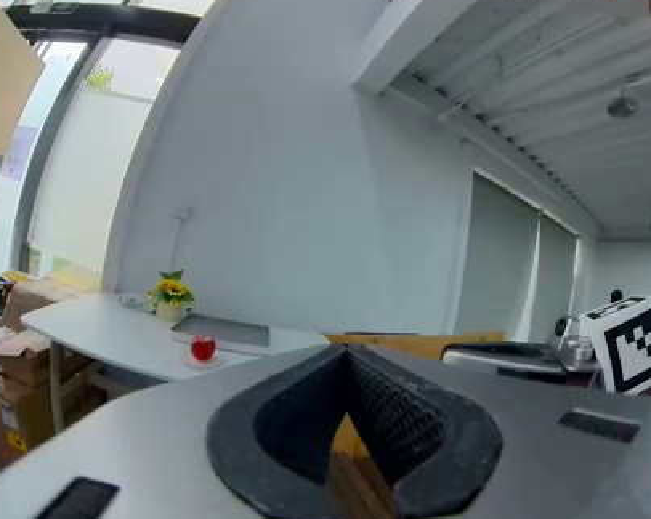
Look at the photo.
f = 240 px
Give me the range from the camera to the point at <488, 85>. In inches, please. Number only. 50.7
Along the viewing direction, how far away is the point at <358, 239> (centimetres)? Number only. 150.4
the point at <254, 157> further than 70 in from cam Nope
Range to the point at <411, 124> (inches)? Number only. 62.1
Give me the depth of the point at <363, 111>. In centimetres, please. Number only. 144.4
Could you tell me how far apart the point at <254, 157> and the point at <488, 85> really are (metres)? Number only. 1.758
